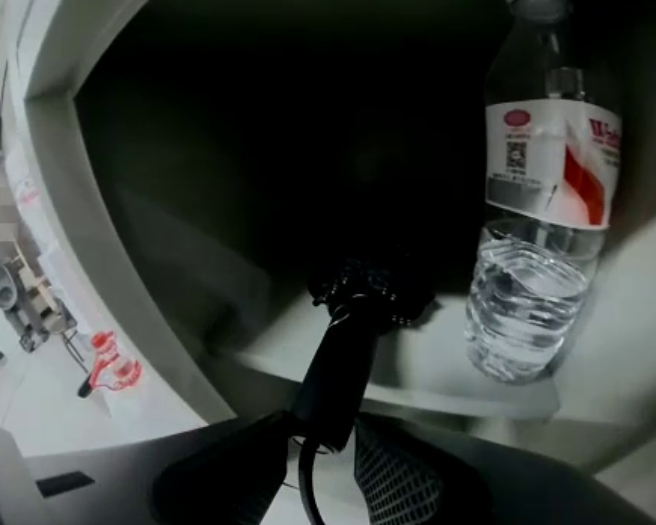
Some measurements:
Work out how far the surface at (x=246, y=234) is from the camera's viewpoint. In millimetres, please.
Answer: Approx. 242 mm.
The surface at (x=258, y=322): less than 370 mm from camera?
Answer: Yep.
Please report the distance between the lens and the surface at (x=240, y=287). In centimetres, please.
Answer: Approx. 23.9 cm.
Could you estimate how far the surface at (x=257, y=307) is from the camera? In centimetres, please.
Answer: Approx. 23.2 cm.
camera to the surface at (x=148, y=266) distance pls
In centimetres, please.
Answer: Approx. 15.1 cm.
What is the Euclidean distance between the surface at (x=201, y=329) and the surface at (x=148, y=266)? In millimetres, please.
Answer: Approx. 79 mm.
